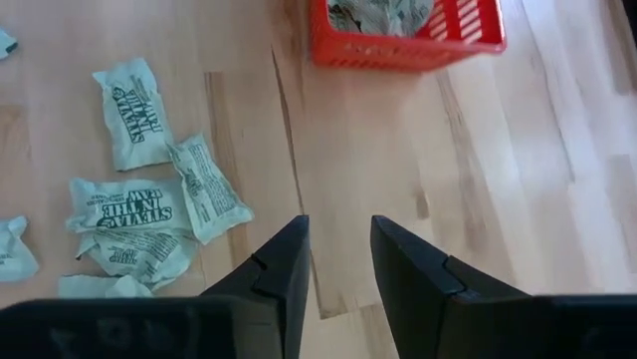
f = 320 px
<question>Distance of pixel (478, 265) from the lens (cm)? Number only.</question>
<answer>22.3</answer>
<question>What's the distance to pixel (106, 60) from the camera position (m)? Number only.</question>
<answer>0.176</answer>
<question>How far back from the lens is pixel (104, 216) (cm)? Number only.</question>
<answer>15.2</answer>
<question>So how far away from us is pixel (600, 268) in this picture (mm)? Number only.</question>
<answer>253</answer>
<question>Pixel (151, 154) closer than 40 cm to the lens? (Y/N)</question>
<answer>Y.</answer>
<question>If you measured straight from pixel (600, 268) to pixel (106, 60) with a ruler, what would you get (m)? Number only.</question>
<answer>0.373</answer>
